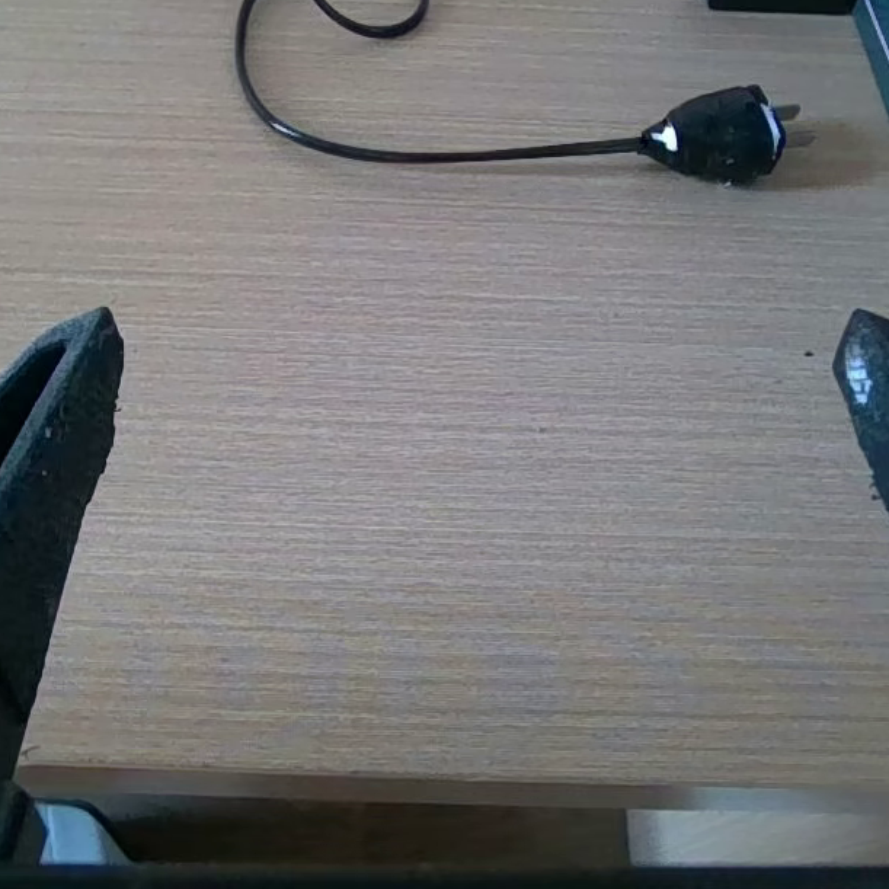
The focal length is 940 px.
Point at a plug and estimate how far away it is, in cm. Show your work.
Pixel: (716, 141)
Endpoints: (703, 95), (743, 184)
Apparent size = sqrt((743 - 703)^2 + (184 - 95)^2) = 98 px
Actual size: about 3.6 cm
Depth = focal length * actual size / apparent size = 940 * 3.6 / 98 = 34.5 cm
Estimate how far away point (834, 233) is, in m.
0.35
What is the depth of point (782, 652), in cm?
26.6
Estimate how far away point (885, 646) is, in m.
0.27
